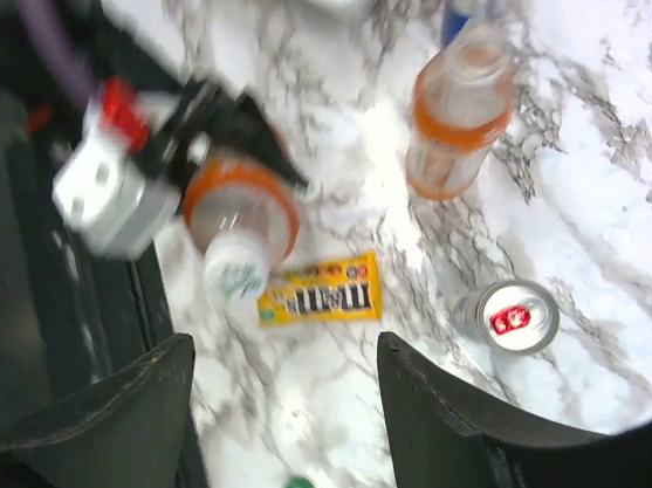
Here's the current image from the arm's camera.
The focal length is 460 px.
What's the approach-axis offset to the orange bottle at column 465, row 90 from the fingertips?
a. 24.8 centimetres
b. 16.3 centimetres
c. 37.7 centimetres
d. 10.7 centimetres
b. 16.3 centimetres
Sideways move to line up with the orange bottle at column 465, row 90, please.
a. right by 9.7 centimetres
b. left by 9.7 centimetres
a. right by 9.7 centimetres
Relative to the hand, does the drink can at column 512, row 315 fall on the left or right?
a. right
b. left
a. right
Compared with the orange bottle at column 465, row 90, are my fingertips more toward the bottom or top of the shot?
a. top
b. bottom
b. bottom
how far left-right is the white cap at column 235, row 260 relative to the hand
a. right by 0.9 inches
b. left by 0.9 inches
b. left by 0.9 inches
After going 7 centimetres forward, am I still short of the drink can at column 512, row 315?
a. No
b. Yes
b. Yes
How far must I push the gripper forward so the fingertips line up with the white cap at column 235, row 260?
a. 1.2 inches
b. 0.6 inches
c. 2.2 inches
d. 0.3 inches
c. 2.2 inches
